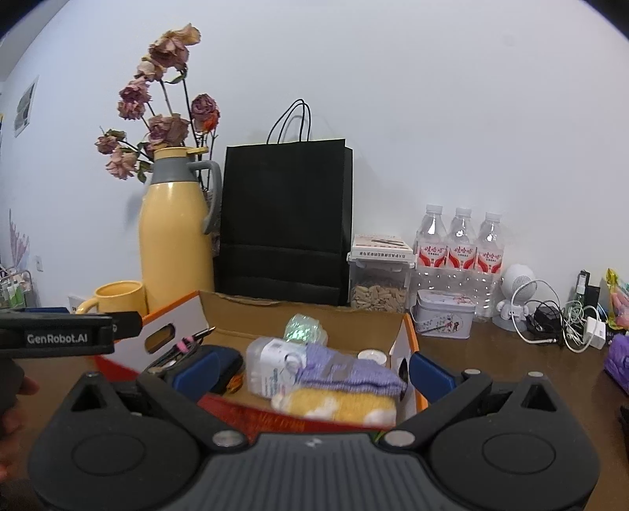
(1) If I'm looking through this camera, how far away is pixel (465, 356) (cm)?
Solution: 41.0
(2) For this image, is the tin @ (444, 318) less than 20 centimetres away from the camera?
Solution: No
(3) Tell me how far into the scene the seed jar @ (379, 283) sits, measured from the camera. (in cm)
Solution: 49.6
